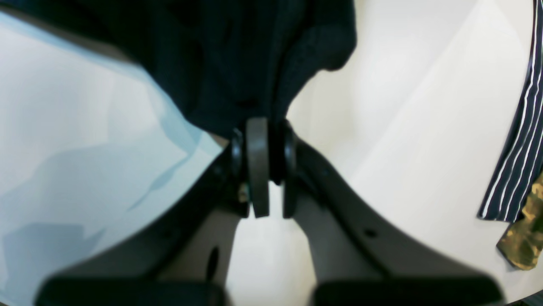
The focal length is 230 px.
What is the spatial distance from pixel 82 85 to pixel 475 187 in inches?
14.69

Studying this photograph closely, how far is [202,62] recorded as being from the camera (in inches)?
5.20

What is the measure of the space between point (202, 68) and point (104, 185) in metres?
0.09

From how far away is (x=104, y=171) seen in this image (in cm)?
14.0

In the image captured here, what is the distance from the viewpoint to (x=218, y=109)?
13.4 cm

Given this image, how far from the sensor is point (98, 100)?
0.13 m

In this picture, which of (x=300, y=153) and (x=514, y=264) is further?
(x=514, y=264)

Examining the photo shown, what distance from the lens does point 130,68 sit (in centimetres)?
13.2

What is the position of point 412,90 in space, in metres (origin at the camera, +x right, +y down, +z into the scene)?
(0.124, -0.055, 0.205)

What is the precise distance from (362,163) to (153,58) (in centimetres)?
17.4

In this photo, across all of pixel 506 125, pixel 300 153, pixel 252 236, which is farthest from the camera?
pixel 506 125

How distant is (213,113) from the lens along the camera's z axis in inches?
5.30

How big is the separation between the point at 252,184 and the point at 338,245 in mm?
41

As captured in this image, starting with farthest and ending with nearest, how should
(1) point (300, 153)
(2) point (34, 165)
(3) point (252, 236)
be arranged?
(3) point (252, 236) → (2) point (34, 165) → (1) point (300, 153)

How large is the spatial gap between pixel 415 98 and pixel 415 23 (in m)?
0.06

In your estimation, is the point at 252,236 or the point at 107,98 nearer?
the point at 107,98

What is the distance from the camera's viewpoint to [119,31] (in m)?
0.12

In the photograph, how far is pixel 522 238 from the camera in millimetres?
315

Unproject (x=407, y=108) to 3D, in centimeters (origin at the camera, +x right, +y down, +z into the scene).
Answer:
(12.1, -4.0, 20.7)

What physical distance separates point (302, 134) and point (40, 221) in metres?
0.17

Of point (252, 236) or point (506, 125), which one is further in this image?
point (506, 125)

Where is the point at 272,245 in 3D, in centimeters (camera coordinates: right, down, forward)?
(0.0, 7.6, 19.0)

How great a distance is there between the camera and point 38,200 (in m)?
0.13
